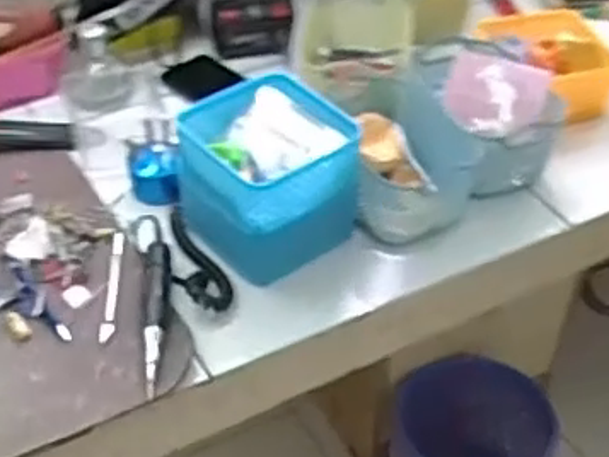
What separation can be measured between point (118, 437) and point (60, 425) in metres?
0.057

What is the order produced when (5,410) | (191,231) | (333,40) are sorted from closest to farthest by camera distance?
(5,410) < (191,231) < (333,40)

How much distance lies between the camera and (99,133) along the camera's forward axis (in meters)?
1.021

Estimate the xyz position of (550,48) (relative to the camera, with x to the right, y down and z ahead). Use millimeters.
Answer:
(276, -200, 1115)

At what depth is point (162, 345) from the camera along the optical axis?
82.2 cm

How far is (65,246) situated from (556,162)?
0.553 m

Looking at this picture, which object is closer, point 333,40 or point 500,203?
point 500,203

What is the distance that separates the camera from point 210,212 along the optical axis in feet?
2.956

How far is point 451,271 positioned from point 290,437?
840 millimetres

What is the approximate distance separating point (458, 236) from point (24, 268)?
1.352 feet

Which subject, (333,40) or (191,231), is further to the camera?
(333,40)

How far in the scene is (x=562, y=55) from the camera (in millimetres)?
1103

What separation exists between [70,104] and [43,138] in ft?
0.182

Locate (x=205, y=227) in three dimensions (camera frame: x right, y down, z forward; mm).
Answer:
(-93, 0, 915)

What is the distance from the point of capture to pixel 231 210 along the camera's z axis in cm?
86.0

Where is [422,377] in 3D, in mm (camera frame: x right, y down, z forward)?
(197, 250, 1598)

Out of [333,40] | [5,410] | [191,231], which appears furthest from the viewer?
[333,40]

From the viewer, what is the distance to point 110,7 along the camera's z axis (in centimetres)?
112.9

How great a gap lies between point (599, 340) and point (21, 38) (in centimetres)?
132.6

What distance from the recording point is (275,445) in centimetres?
168.5

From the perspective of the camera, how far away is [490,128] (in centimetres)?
95.5

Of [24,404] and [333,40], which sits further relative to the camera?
[333,40]

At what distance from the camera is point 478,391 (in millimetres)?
1565
